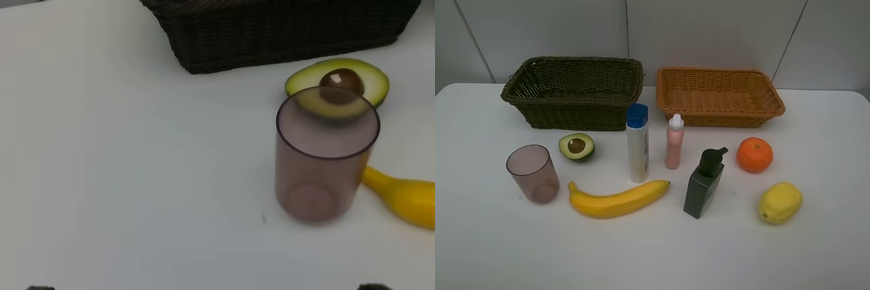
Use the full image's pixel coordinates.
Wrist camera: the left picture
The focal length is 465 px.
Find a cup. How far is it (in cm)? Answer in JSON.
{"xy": [327, 165], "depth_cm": 30.2}
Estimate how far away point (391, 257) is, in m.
0.35
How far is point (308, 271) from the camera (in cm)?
34.9
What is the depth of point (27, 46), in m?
0.52
